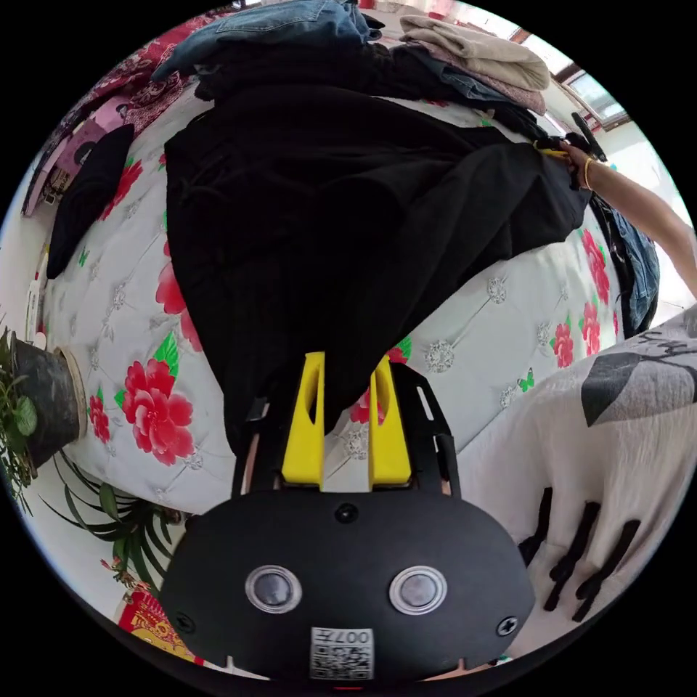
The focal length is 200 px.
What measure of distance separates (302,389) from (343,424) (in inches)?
3.95

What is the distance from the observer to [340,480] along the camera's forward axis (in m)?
0.174

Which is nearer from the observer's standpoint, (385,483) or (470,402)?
(385,483)

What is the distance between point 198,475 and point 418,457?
0.224 metres

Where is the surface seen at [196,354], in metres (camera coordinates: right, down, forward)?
(-0.143, 0.001, 0.158)

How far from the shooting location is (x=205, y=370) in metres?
0.159

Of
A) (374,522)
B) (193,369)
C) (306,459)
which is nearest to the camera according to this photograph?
(374,522)

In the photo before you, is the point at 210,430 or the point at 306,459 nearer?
the point at 306,459

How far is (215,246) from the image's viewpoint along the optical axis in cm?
15.6

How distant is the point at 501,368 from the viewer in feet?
0.614

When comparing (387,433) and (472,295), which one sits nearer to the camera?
(387,433)

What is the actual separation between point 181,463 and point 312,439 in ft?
0.667

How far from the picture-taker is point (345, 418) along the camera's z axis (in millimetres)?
180

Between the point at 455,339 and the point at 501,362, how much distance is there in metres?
0.068

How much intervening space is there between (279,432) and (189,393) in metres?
0.153

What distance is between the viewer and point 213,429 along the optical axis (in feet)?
0.523

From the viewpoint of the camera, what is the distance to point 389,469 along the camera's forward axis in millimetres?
62

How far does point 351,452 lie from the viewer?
0.574 ft

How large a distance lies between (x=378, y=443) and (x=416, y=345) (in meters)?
0.124

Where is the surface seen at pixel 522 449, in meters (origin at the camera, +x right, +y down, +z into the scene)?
(0.223, 0.125, 0.191)

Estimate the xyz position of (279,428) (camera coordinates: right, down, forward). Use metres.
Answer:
(-0.028, 0.029, 0.074)

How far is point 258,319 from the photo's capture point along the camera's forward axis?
0.168 m

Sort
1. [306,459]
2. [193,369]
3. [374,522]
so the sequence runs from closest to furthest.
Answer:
[374,522] → [306,459] → [193,369]
